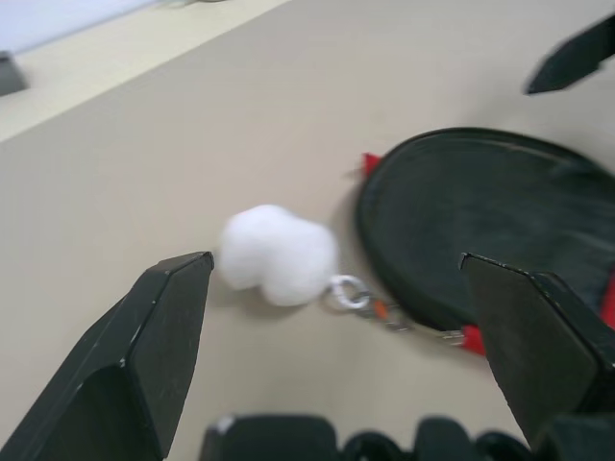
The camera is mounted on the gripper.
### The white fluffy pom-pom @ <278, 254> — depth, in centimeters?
21.2cm

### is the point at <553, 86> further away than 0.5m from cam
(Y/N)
N

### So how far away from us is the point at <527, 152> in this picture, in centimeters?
29.5cm

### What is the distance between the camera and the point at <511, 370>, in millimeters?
78mm

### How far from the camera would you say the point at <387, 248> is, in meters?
0.232m

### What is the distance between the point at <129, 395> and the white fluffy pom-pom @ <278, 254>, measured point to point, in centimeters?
15.4cm

